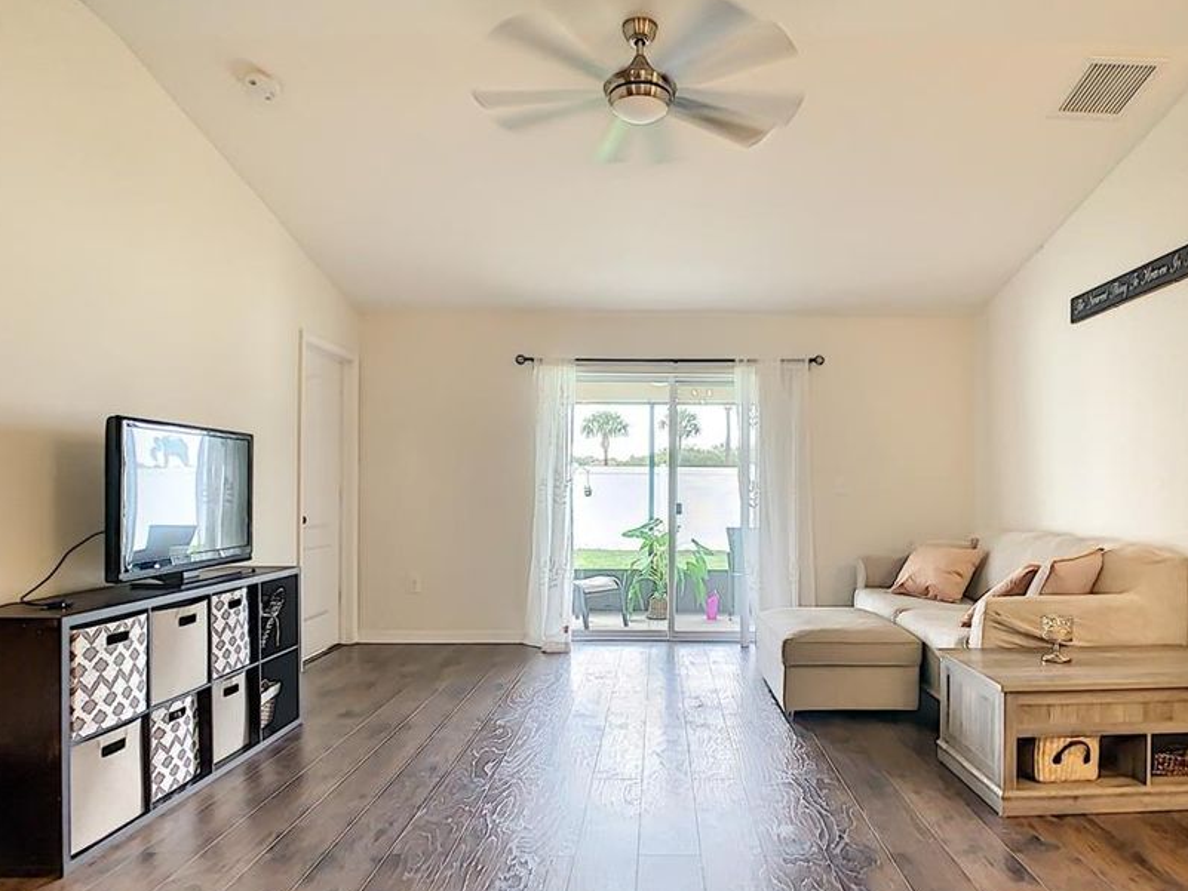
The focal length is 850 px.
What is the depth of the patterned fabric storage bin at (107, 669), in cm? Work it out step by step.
Opposite edges: (144, 614), (72, 739)
True size ≈ 43.5 cm
Size in the image = sqrt((144 - 72)^2 + (739 - 614)^2) = 144 px
Depth = focal length * true size / size in the image = 850 * 43.5 / 144 = 256.8 cm
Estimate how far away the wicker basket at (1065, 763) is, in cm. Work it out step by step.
Opposite edges: (1031, 760), (1099, 760)
True size ≈ 23.4 cm
Size in the image = 1099 - 1031 = 68 px
Depth = focal length * true size / size in the image = 850 * 23.4 / 68 = 292.5 cm
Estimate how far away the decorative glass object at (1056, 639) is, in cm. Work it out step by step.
Opposite edges: (1057, 614), (1057, 664)
True size ≈ 19.3 cm
Size in the image = 664 - 614 = 50 px
Depth = focal length * true size / size in the image = 850 * 19.3 / 50 = 328.1 cm
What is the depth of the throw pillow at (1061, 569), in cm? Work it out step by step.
Opposite edges: (1029, 589), (1101, 570)
True size ≈ 32.9 cm
Size in the image = sqrt((1101 - 1029)^2 + (589 - 570)^2) = 74 px
Depth = focal length * true size / size in the image = 850 * 32.9 / 74 = 377.9 cm
